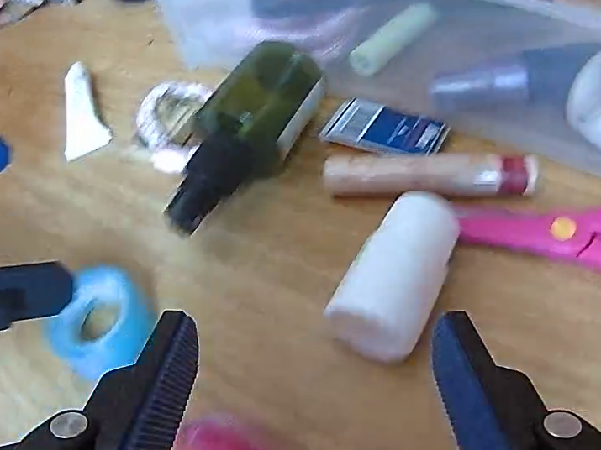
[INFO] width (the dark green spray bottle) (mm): 41
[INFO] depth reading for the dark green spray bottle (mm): 195
